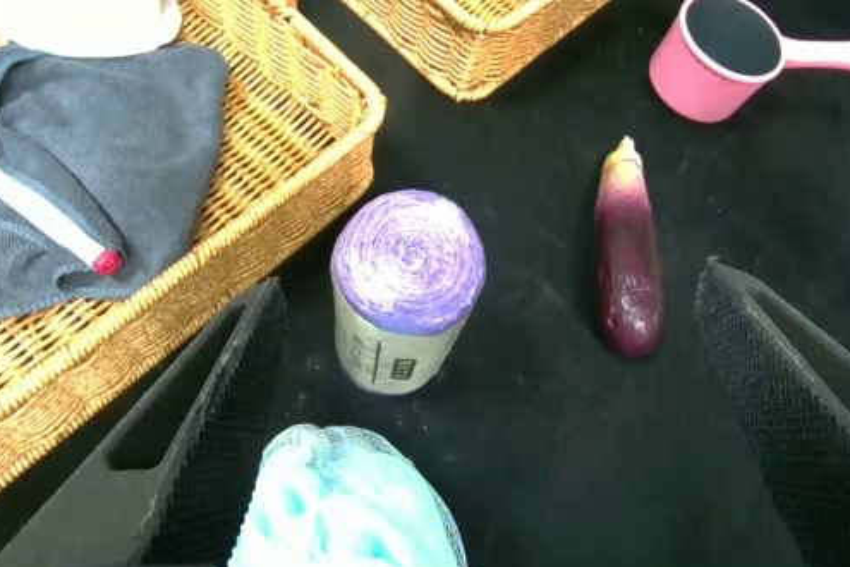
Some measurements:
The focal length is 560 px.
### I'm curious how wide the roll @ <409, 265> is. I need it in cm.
It measures about 5.9 cm.

